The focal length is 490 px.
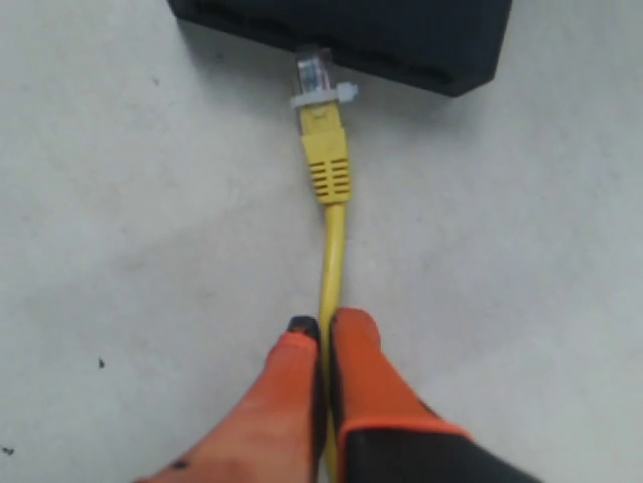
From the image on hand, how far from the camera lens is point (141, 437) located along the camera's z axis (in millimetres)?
138

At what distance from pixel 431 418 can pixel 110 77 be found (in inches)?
4.59

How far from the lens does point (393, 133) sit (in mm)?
145

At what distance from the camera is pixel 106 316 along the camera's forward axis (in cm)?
13.6

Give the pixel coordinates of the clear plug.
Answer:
(316, 68)

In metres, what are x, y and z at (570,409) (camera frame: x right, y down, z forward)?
(0.078, 0.059, 0.157)

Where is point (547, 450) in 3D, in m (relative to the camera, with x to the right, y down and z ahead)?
(0.071, 0.072, 0.156)

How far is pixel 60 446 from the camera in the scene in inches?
5.33

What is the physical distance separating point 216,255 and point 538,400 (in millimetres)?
108

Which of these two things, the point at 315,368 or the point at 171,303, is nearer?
the point at 315,368

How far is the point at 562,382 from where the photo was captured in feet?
0.51

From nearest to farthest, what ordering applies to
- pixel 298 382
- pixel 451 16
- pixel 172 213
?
pixel 298 382 < pixel 451 16 < pixel 172 213

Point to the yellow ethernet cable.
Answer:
[331, 243]

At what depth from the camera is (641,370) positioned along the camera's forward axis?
0.16 m

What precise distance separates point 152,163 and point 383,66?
0.07m

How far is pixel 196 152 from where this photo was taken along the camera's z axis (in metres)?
0.14

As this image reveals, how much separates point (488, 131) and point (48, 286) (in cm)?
13.2

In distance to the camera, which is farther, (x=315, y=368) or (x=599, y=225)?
(x=599, y=225)

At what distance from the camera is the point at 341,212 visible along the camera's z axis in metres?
0.13
